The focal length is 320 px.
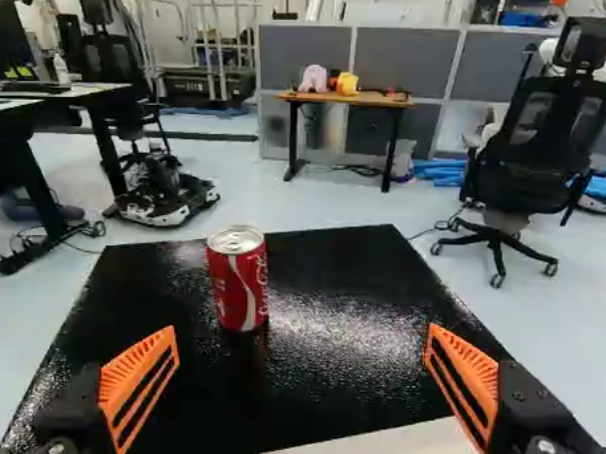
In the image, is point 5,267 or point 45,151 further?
point 45,151

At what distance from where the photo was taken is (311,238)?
1.680 feet

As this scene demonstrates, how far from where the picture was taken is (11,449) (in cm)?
21.5

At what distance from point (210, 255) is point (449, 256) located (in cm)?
193.5

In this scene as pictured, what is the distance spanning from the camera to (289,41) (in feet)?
9.379

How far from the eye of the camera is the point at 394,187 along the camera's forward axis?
291.3 cm

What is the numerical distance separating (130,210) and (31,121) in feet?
2.289

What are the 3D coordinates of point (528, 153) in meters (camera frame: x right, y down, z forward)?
(1.066, -0.343, 1.558)

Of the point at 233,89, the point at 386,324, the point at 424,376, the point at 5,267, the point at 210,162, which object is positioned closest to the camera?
the point at 424,376

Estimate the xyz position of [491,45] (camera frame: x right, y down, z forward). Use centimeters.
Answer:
(150.2, -143.6, 272.0)

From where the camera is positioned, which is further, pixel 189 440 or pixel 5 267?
pixel 5 267

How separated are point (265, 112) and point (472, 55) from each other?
1837mm

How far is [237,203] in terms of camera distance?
249.6cm

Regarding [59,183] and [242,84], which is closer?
[59,183]

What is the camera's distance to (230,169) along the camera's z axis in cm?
318.3

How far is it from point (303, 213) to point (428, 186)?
1.299 m

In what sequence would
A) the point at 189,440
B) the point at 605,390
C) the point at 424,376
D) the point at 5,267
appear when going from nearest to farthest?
the point at 189,440, the point at 424,376, the point at 605,390, the point at 5,267

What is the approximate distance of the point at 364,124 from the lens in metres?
3.070

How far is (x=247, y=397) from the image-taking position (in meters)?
0.266

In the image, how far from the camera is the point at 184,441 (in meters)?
0.231

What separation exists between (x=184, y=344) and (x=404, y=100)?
2.679 m

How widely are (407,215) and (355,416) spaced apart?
2311 millimetres

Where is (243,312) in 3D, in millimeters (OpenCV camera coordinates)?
(-61, 89, 317)
